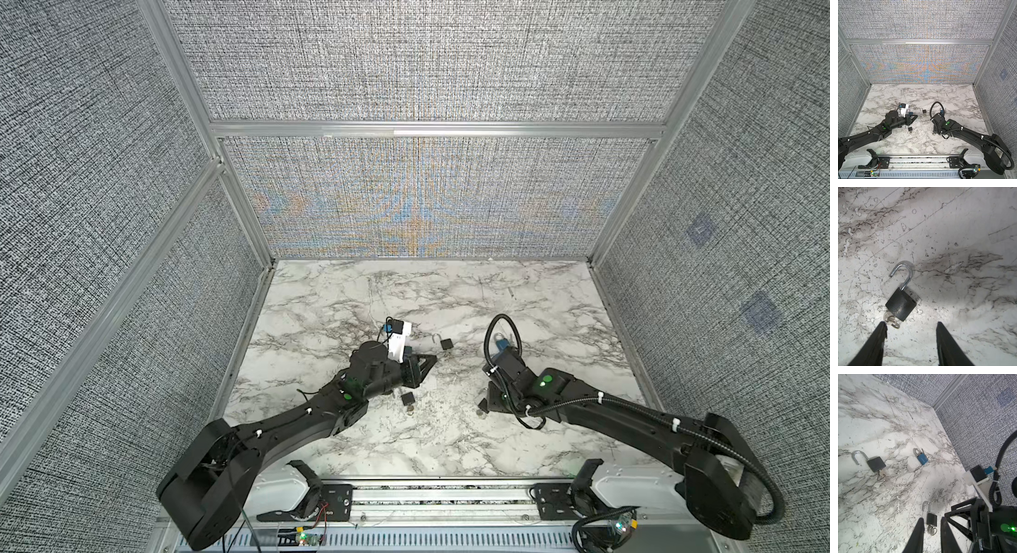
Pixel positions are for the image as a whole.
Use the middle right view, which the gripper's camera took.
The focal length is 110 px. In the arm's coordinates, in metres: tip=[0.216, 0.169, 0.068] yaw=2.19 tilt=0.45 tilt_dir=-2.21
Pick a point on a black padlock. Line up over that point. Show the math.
Black padlock: pixel (900, 306)
Spot straight below the gripper: (916, 306)
Gap right in the picture ≈ -0.020 m
Gap up in the picture ≈ 0.001 m
Picture right, in the arm's axes = (cos(yaw), sin(yaw)) = (cos(2.19), sin(2.19)) = (-0.580, 0.814)
Picture up, in the arm's axes = (-sin(yaw), cos(yaw)) = (-0.814, -0.580)
Move = gap right · picture right + gap up · picture up = -0.020 · (-0.580, 0.814) + 0.001 · (-0.814, -0.580) = (0.011, -0.017) m
New position = tip + move = (0.216, 0.169) + (0.011, -0.017) = (0.227, 0.152) m
Length of the move = √(0.011² + (-0.017)²) = 0.02025 m
Lined up before the move (within 0.02 m)? 0.02025 ≥ 0.02, so no
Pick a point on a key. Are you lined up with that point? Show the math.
Key: pixel (889, 318)
Spot straight below the gripper: (916, 306)
Gap right in the picture ≈ -0.040 m
Gap up in the picture ≈ -0.021 m
Picture right, in the arm's axes = (cos(yaw), sin(yaw)) = (cos(2.19), sin(2.19)) = (-0.580, 0.814)
Picture up, in the arm's axes = (-sin(yaw), cos(yaw)) = (-0.814, -0.580)
Move = gap right · picture right + gap up · picture up = -0.040 · (-0.580, 0.814) + (-0.021) · (-0.814, -0.580) = (0.040, -0.020) m
New position = tip + move = (0.216, 0.169) + (0.040, -0.020) = (0.256, 0.149) m
Length of the move = √(0.040² + (-0.020)²) = 0.045 m
Lined up (within 0.02 m)? 0.045 ≥ 0.02, so no
